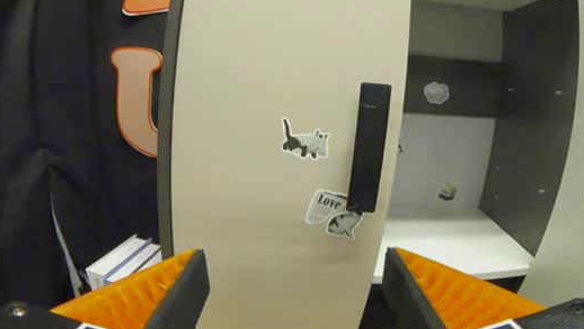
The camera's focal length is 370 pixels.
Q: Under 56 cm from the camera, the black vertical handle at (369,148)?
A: Yes.
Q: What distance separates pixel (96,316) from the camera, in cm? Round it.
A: Looks like 10 cm.
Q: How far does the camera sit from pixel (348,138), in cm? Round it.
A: Approximately 39 cm.
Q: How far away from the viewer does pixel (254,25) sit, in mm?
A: Around 364 mm.
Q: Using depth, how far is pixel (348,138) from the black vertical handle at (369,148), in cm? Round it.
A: Just about 4 cm.
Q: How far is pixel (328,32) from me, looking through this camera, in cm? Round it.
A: Around 36 cm.
